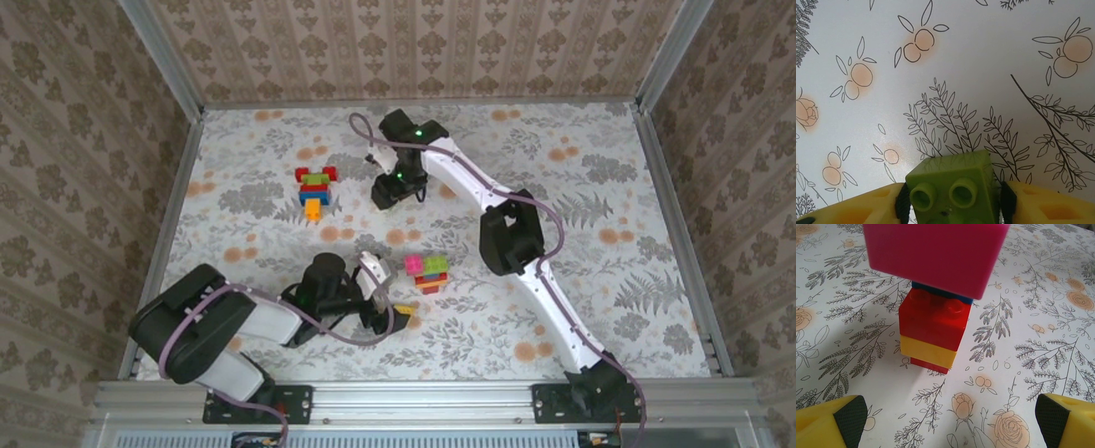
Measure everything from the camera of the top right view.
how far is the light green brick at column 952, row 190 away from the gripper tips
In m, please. Around 0.019 metres to the light green brick at column 952, row 190.
